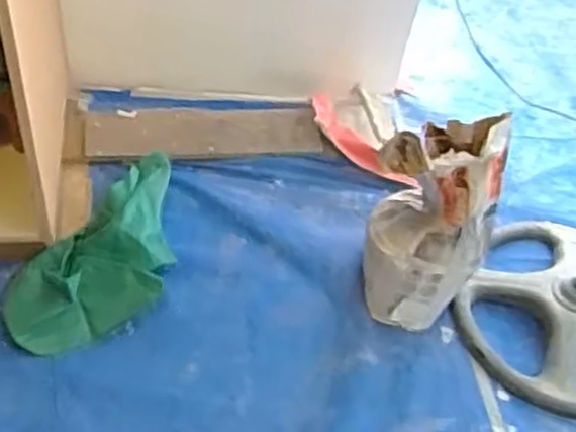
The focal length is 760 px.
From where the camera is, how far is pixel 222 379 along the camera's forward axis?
148.9cm

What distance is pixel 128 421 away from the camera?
55.71 inches

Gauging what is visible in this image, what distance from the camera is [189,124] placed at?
1.896 metres

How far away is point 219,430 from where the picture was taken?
1431 millimetres

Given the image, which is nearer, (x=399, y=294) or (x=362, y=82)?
(x=399, y=294)

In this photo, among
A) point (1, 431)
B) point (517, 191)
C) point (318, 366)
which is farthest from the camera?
point (517, 191)

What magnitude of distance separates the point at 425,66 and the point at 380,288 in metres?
0.890

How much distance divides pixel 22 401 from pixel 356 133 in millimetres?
979

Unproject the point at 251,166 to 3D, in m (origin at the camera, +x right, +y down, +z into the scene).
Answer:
(-0.090, -0.120, 1.832)

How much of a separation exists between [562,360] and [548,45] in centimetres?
117.6

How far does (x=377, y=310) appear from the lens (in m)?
1.575

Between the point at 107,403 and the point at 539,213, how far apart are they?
43.42 inches

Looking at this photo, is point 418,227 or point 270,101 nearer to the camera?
point 418,227

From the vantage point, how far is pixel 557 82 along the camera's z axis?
2.255 metres

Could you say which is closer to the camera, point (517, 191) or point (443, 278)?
point (443, 278)

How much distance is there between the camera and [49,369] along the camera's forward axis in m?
1.455

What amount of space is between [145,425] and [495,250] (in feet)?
2.856

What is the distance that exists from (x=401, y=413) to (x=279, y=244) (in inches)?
17.86

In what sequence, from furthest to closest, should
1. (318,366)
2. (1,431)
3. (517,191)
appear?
(517,191) → (318,366) → (1,431)

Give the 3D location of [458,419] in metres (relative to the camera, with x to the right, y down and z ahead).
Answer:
(0.325, 0.389, 1.478)

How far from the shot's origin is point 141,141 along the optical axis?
1839 mm

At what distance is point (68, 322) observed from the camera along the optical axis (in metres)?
1.500

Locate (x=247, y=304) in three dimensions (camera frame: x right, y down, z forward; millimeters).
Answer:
(-87, 184, 1596)
